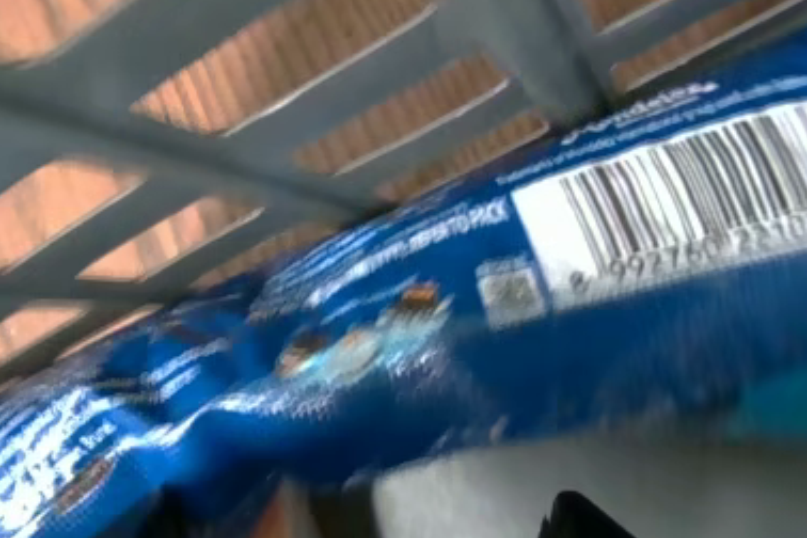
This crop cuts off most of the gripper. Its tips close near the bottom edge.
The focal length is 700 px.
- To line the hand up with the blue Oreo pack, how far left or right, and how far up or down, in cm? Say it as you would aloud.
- Right: three centimetres / up: three centimetres
